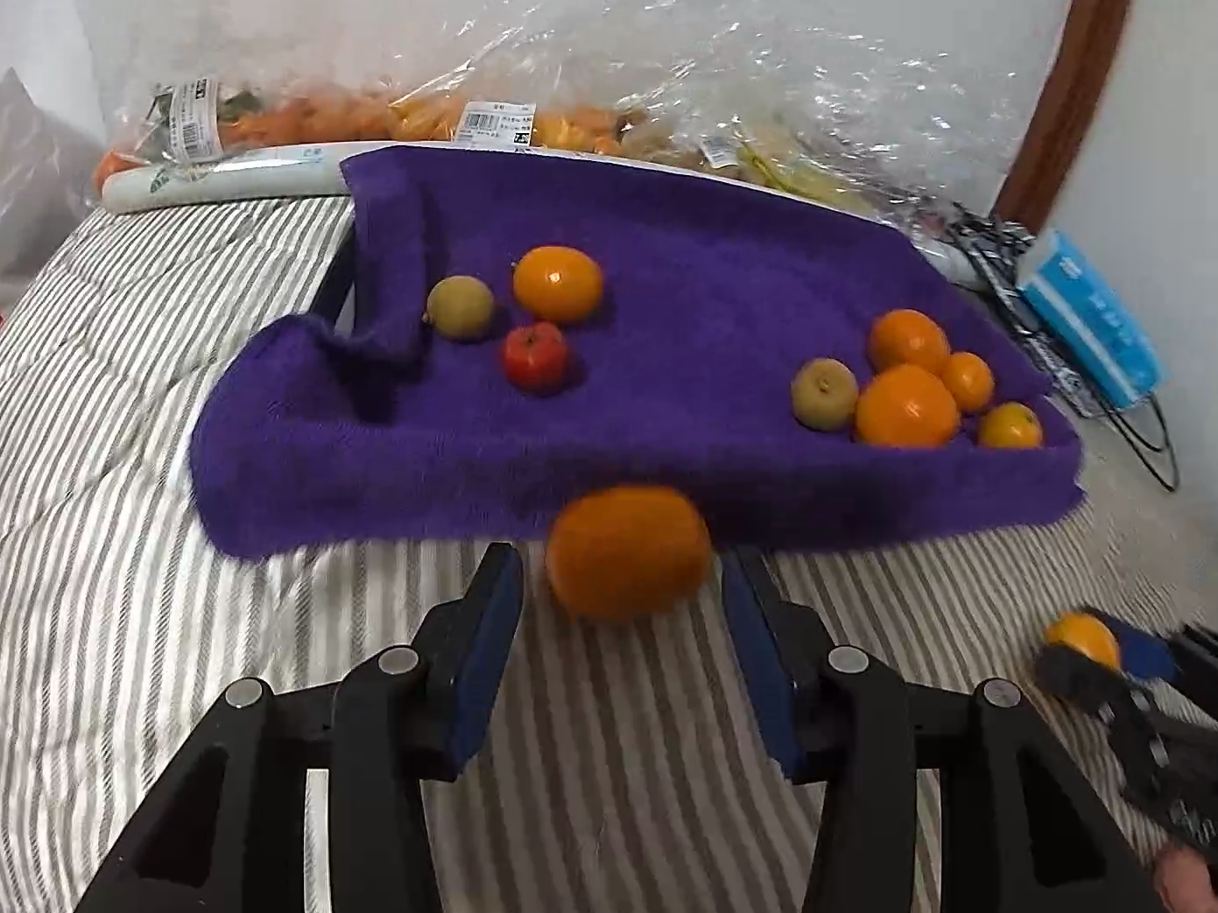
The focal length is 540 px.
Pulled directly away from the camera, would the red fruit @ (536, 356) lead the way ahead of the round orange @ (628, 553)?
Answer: Yes.
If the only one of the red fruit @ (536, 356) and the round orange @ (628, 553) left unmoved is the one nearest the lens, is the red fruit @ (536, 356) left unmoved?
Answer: No.
